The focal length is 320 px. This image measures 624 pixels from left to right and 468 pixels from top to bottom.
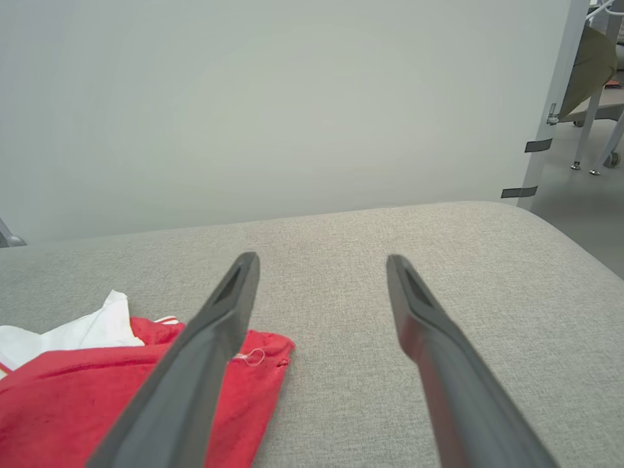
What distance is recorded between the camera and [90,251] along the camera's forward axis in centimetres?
43.1

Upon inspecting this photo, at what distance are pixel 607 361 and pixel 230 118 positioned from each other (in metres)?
0.588

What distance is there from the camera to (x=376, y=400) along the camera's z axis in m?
0.225

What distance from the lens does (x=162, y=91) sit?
55.2cm

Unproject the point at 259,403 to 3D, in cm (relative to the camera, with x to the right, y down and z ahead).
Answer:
(-3.5, 11.5, 21.6)

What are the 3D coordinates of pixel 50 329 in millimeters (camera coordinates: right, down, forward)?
(-253, 93, 302)

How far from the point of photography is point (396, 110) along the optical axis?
0.549 meters

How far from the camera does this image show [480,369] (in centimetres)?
6.7

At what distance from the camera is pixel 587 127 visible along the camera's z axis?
1550mm

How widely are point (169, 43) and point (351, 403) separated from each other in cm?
57.4

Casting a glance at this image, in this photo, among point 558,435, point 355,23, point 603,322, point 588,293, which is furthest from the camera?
point 355,23

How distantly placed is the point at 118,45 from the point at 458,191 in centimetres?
66.0

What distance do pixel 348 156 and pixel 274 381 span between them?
1.506 ft

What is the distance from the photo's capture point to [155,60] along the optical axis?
52.2 centimetres

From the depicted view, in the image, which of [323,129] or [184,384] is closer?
[184,384]

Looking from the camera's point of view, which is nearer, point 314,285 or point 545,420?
point 545,420

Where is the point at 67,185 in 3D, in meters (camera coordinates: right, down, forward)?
(-0.524, -0.104, 0.673)

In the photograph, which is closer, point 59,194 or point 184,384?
point 184,384

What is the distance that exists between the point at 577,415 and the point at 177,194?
26.88 inches

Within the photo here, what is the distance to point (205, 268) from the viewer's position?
14.55 inches

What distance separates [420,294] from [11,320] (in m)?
0.419

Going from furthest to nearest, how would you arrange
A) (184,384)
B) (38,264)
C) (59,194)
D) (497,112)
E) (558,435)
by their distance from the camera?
(59,194) > (497,112) > (38,264) > (558,435) > (184,384)

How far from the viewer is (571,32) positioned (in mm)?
469
